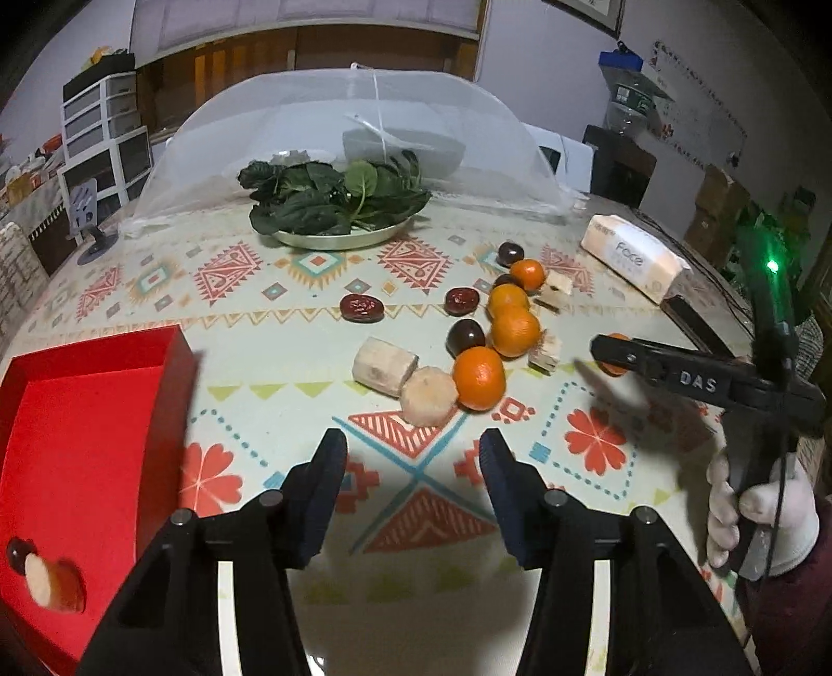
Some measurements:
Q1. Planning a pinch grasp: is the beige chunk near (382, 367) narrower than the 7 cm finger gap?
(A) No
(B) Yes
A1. B

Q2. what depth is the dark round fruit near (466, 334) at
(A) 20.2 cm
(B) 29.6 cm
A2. A

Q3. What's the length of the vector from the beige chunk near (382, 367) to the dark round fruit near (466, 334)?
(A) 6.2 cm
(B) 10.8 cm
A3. A

